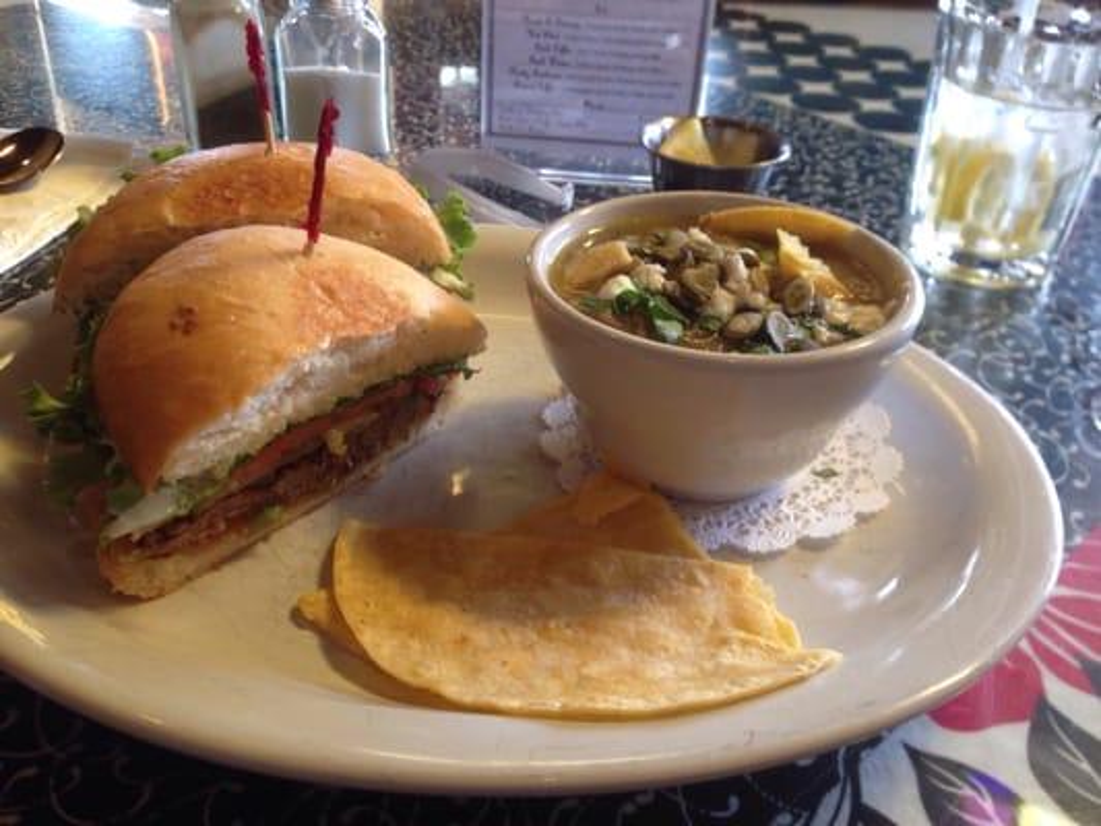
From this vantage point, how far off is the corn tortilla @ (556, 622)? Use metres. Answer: 0.382 metres
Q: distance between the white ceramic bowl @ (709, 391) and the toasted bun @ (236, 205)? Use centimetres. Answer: 17.0 centimetres
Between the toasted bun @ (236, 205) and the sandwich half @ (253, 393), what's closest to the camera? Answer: the sandwich half
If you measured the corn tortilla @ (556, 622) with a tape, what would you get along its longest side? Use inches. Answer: 4.9 inches
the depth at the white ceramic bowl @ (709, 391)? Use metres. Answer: 0.391 metres
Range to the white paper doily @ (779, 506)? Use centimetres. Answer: 43.2 centimetres
